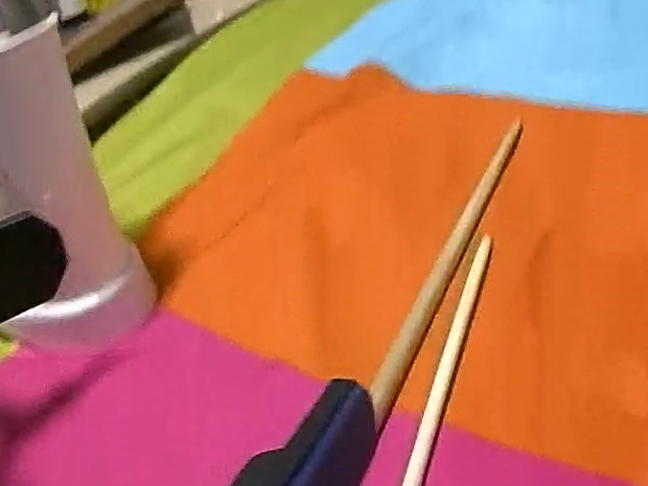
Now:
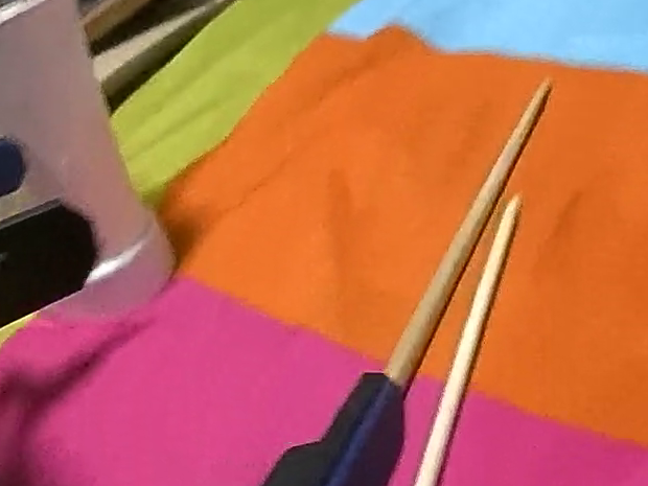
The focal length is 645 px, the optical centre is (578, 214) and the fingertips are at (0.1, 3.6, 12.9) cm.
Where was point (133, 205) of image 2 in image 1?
[114, 237]
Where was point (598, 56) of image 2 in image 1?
[569, 95]
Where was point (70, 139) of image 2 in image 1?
[53, 173]
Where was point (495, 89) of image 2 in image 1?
[468, 127]
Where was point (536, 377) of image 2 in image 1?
[508, 410]
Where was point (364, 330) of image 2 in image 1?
[341, 365]
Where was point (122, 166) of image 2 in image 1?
[105, 198]
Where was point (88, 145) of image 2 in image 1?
[70, 178]
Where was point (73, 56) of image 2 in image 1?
[57, 91]
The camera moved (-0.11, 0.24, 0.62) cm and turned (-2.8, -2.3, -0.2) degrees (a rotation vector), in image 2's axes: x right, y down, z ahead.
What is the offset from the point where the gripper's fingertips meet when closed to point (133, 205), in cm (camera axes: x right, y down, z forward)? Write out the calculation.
In image 1: (114, 237)
Lens distortion: too large to triangulate
Depth by eye ≈ 22.0 cm
Right of the camera ≈ -18.4 cm
Down from the camera ≈ -0.4 cm
Offset = (right, down, depth) - fingertips = (-18.4, -0.4, 22.0) - (0.1, 3.6, 12.9) = (-18.5, -4.0, 9.1) cm
Between the fingers? no
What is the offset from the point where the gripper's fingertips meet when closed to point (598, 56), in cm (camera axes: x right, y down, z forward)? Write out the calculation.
In image 1: (569, 95)
Lens distortion: small
Corrected for the turn = (569, 95) rotated by (2.8, 2.3, 0.2) degrees = (595, 62)
Parallax in y = 62 - 56 = 6 px, too small to triangulate
Depth by eye ≈ 32.9 cm
Right of the camera ≈ 1.1 cm
Down from the camera ≈ -8.2 cm
Offset = (right, down, depth) - fingertips = (1.1, -8.2, 32.9) - (0.1, 3.6, 12.9) = (1.0, -11.8, 20.0) cm
Between the fingers? no
